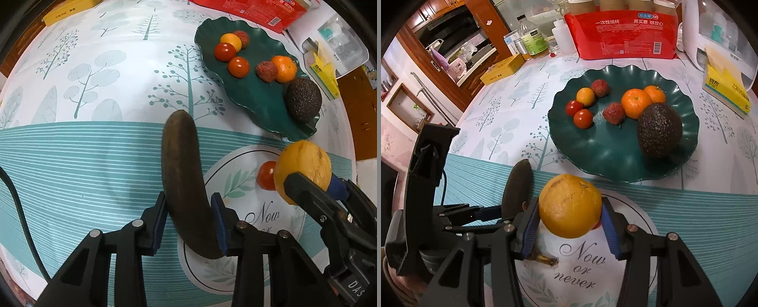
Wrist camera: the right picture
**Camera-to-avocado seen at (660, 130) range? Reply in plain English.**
Seen from the camera, the avocado seen at (660, 130) lies at a depth of 5.1 inches.

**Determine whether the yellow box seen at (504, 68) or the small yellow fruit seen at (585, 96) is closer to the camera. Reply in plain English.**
Of the yellow box seen at (504, 68) and the small yellow fruit seen at (585, 96), the one in front from the camera's view is the small yellow fruit.

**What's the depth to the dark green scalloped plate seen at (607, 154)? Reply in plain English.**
The dark green scalloped plate seen at (607, 154) sits 7.4 inches from the camera.

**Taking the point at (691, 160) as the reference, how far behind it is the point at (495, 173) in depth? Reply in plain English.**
Taking the point at (691, 160) as the reference, the point at (495, 173) is farther away by 3.6 inches.

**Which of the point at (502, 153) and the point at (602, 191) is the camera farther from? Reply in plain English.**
Of the point at (502, 153) and the point at (602, 191), the more remote from the camera is the point at (502, 153).

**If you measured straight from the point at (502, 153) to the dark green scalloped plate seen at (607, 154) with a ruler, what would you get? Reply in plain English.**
Taking depth into account, the point at (502, 153) and the dark green scalloped plate seen at (607, 154) are 7.7 inches apart.

